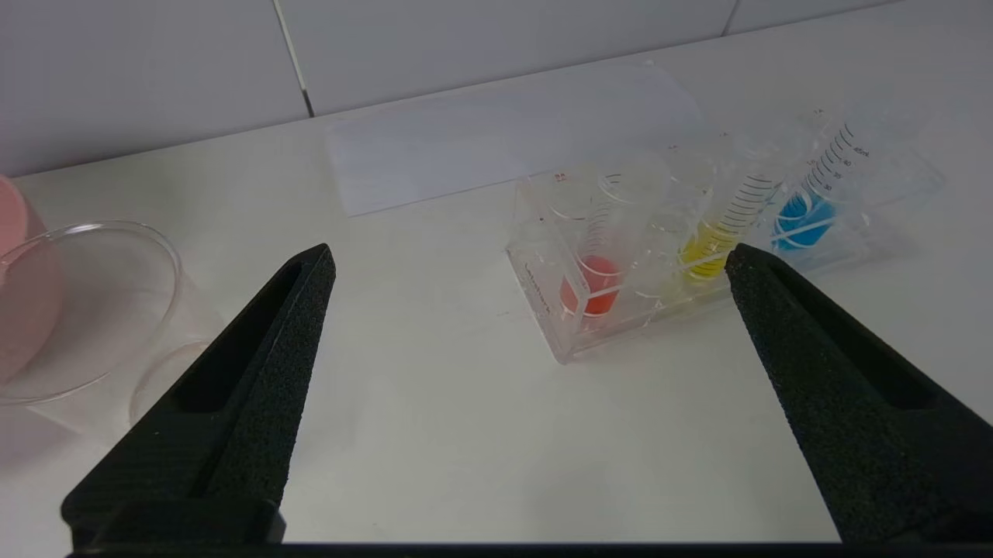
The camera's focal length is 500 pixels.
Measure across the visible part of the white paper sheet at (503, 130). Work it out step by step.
Real size: about 30.3 cm
Opposite edges: (333, 169), (683, 89)
Size in the image = sqrt((683 - 333)^2 + (169 - 89)^2) = 359 px
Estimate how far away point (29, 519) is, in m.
0.24
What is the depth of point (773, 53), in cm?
47.5
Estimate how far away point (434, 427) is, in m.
0.27
